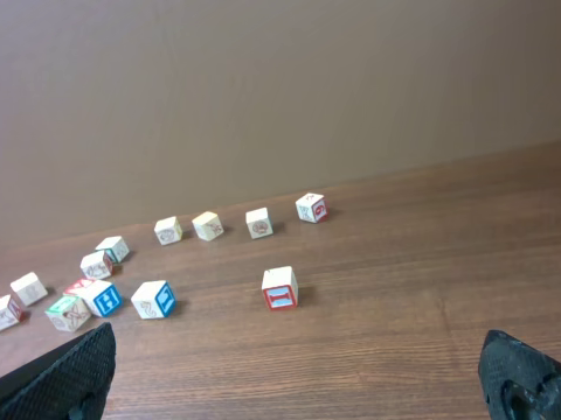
- depth check: pixel (341, 396) vs pixel (310, 278), which is farther
= pixel (310, 278)
- What's the z-distance of pixel (397, 57) from the camera in cm? Number only.
= 52.3
- camera to pixel (339, 88) distance pls
[cm] Number only.
= 55.2
- Where along the depth axis is pixel (95, 125), counting from the camera in cm? Number only.
= 62.3
- Camera-to-pixel (240, 256) range in cm? Number only.
= 50.1
